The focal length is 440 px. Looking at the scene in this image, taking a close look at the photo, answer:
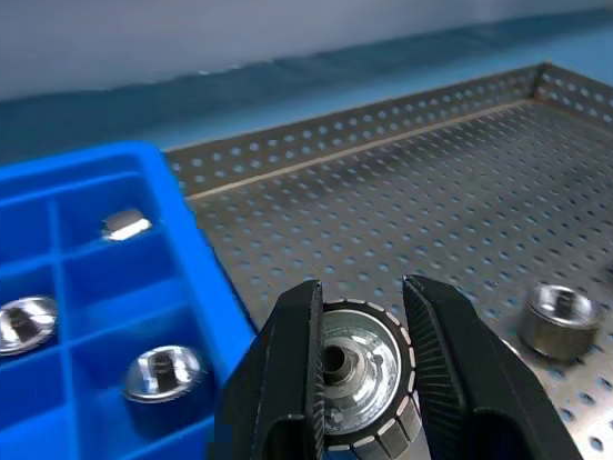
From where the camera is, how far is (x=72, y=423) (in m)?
0.155

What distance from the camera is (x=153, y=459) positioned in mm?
147

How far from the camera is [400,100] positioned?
0.400 meters

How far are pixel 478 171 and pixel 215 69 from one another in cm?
32.4

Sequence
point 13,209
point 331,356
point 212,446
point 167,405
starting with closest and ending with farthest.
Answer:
1. point 212,446
2. point 331,356
3. point 167,405
4. point 13,209

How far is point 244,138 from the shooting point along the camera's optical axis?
1.120 ft

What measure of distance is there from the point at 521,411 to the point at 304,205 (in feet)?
0.875

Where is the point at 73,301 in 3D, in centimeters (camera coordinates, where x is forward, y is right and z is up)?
(21.2, -11.1, -3.4)

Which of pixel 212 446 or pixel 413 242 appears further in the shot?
pixel 413 242

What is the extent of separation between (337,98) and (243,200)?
214 mm

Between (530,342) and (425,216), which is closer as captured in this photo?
(530,342)

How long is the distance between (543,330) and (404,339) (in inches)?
6.66

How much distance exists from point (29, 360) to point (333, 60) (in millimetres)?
475

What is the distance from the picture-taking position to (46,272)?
0.709 feet

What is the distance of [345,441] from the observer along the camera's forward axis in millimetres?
86

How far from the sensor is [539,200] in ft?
1.072

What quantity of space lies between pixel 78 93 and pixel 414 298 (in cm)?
48.2

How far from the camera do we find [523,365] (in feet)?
0.219

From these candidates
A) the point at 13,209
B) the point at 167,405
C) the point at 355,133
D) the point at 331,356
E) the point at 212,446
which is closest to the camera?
the point at 212,446

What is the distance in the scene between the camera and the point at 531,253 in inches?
11.16

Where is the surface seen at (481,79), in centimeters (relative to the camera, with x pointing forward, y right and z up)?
(43.5, 17.6, 15.2)

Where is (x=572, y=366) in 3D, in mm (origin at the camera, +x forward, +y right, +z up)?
(223, 139, -71)

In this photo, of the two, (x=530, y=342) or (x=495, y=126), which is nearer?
(x=530, y=342)
